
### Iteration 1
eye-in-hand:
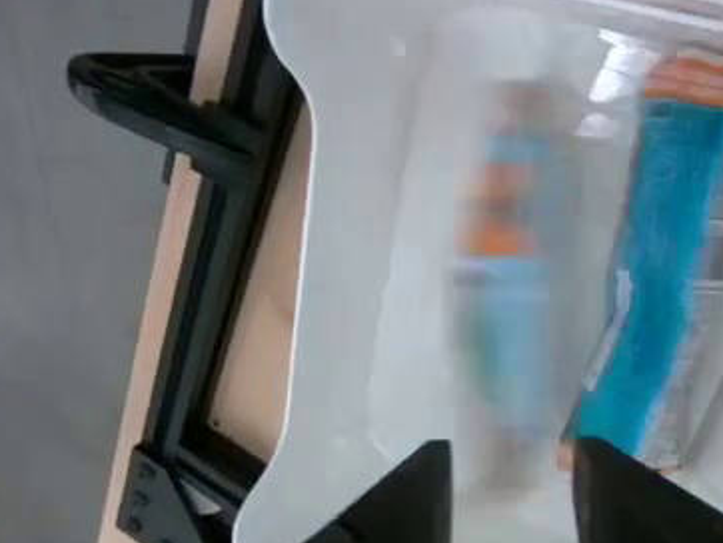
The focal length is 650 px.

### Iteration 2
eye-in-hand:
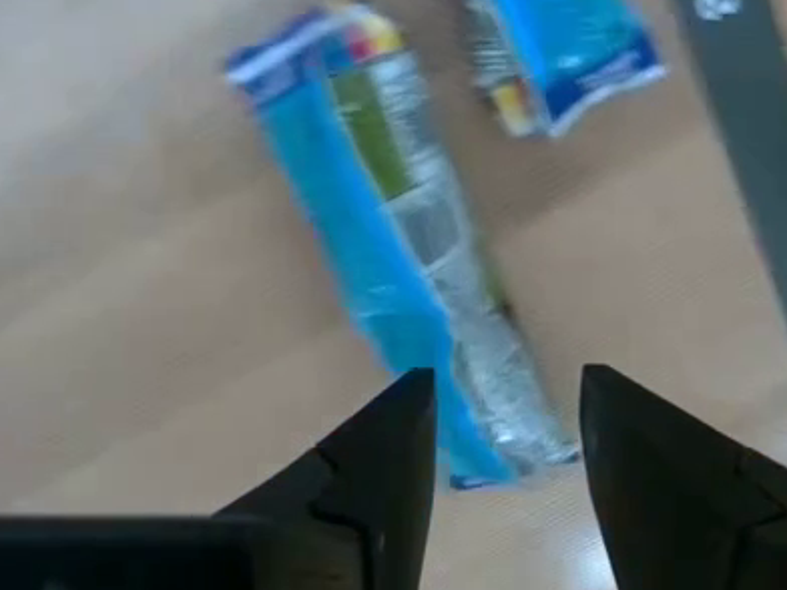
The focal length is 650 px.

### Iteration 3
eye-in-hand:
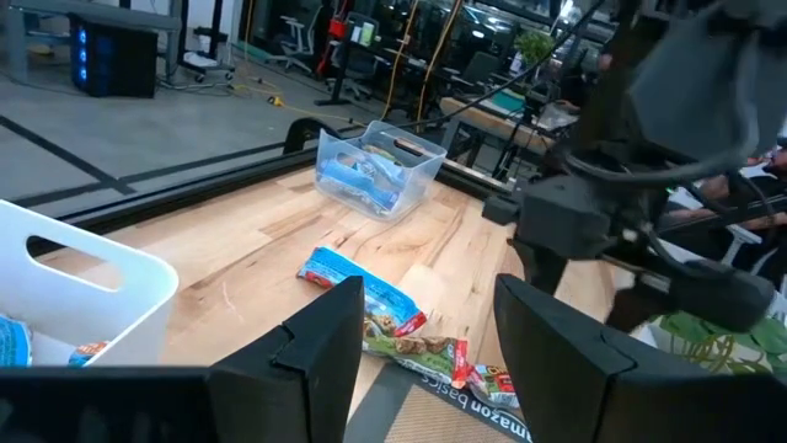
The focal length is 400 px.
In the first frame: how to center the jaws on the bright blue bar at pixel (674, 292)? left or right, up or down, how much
0.053 m right; 0.009 m up
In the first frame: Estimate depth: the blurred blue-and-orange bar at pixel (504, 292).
around 0.221 m
